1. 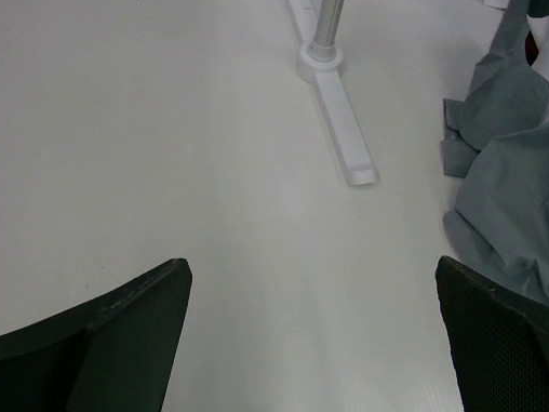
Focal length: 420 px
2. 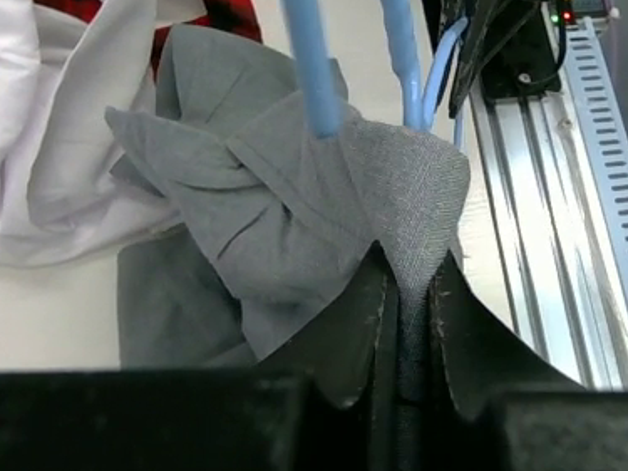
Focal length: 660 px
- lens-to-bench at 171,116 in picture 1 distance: 0.495 metres
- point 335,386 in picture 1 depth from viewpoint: 0.364 metres
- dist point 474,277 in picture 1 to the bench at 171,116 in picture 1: 0.435 metres
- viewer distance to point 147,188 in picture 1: 0.449 metres
